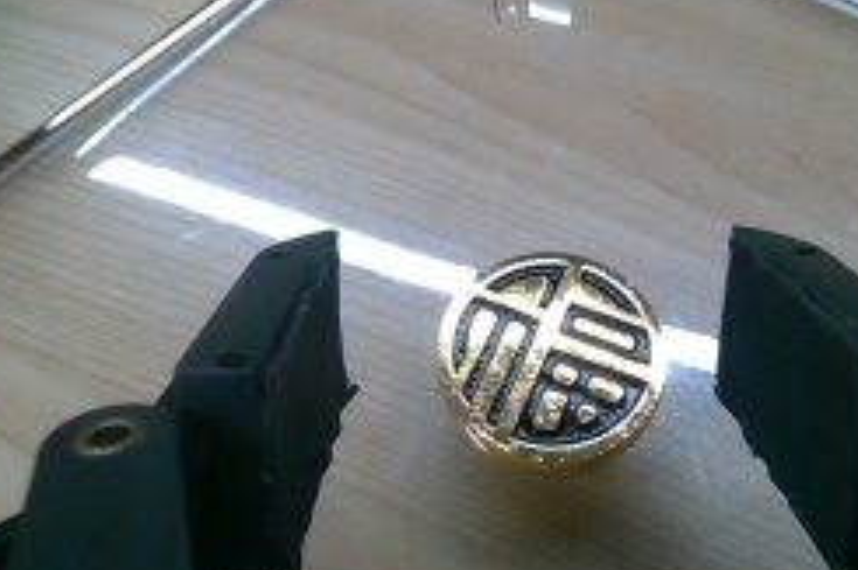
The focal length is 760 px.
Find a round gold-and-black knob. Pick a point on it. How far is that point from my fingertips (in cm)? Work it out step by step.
Where the fingertips would meet: at (528, 275), depth ≈ 11.2 cm
Round gold-and-black knob: at (551, 358), depth ≈ 10.9 cm
Forward = object depth − fingertip depth = 10.9 − 11.2 = -0.3 cm
Right of the fingertips ≈ 0.3 cm
Down from the fingertips ≈ 1.2 cm
Total distance = √(forward² + right² + down²) = √((-0.3)² + 0.3² + 1.2²) = 1.3 cm
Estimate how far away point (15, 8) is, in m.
0.194
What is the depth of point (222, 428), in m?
0.068
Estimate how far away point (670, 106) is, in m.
0.169
